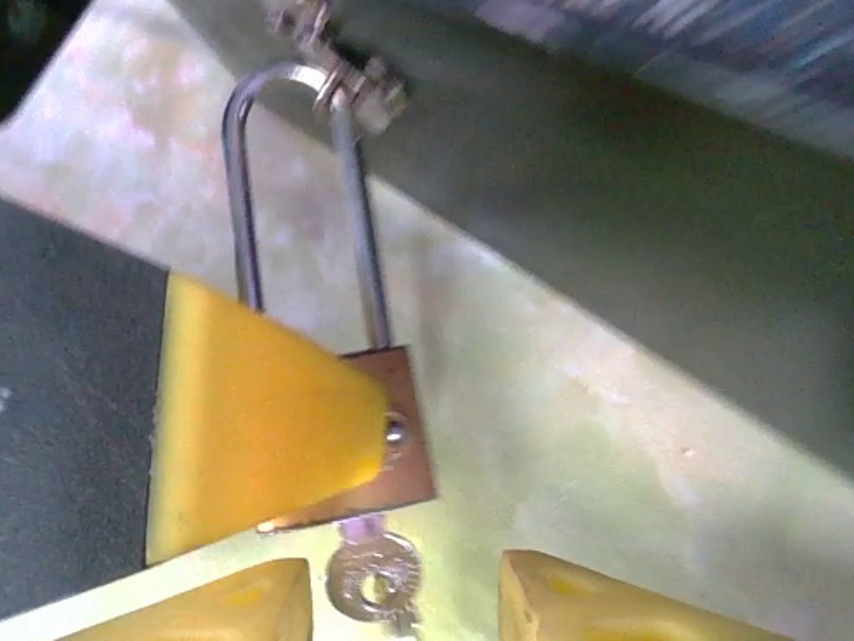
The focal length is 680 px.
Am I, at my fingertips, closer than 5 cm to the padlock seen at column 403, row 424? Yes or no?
yes
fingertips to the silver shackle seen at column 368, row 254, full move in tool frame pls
0.6 cm left, then 3.4 cm up, then 4.0 cm forward
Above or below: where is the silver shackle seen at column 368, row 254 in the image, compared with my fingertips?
above
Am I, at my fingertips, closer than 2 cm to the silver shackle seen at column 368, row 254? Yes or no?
no
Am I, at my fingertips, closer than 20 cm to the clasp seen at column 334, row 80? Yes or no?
yes
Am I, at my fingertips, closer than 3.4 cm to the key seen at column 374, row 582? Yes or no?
yes
